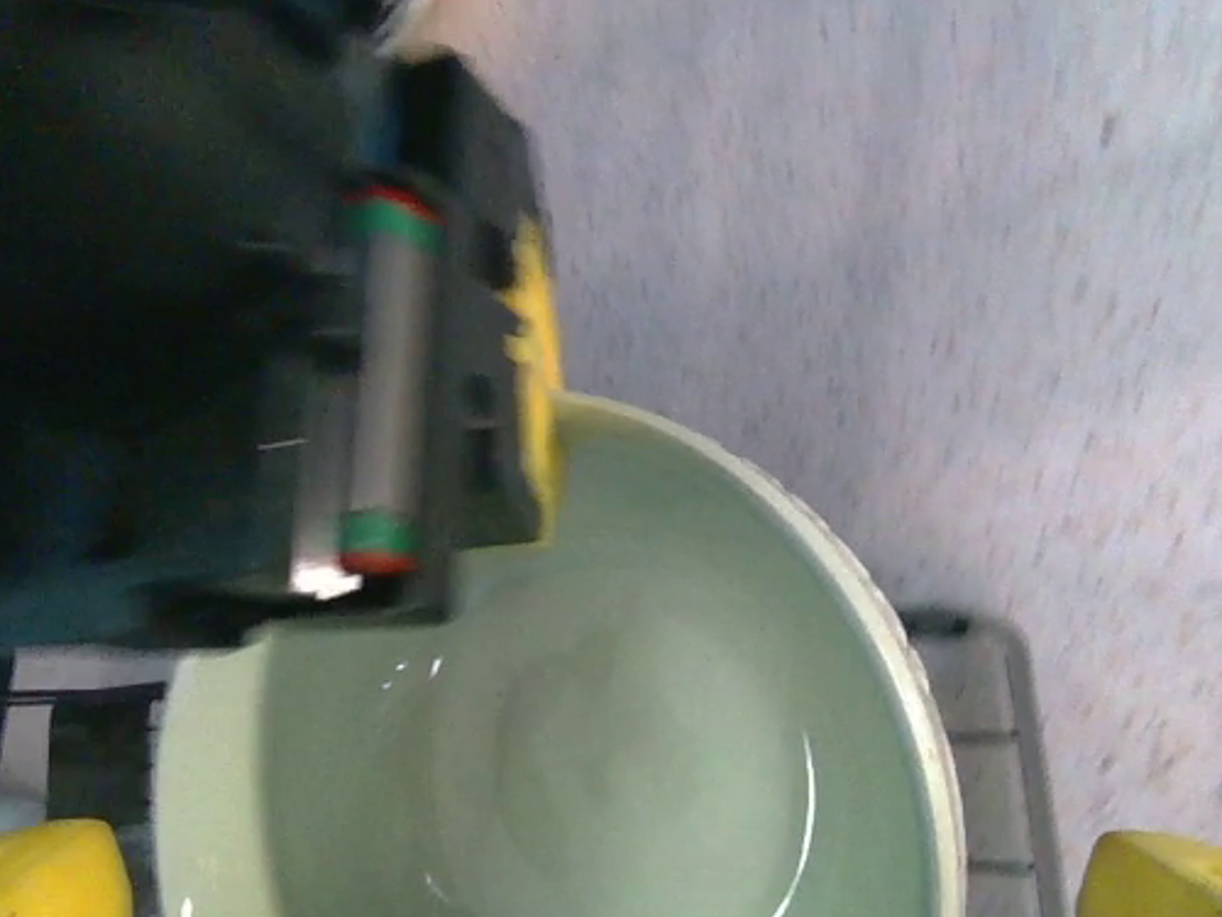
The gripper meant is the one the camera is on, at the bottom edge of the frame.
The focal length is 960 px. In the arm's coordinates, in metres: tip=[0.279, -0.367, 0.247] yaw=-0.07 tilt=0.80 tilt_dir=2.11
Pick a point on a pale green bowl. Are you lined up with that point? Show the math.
Pale green bowl: pixel (612, 827)
Where the gripper would land, going straight down: (989, 748)
Offset right in the image ~ -0.060 m
Offset up in the image ~ -0.012 m
Image right, in the arm's axes = (cos(yaw), sin(yaw)) = (cos(-0.07), sin(-0.07)) = (0.998, -0.070)
Image up, in the arm's axes = (-sin(yaw), cos(yaw)) = (0.070, 0.998)
Move = offset right * image right + offset up * image up = -0.060 * (0.998, -0.070) + (-0.012) * (0.070, 0.998) = (-0.061, -0.008) m
Goal = tip + move = (0.279, -0.367) + (-0.061, -0.008) = (0.218, -0.375) m
Length of the move = sqrt((-0.061)**2 + (-0.008)**2) = 0.062 m
Lined up (within 0.02 m)? 0.062 >= 0.02, so no
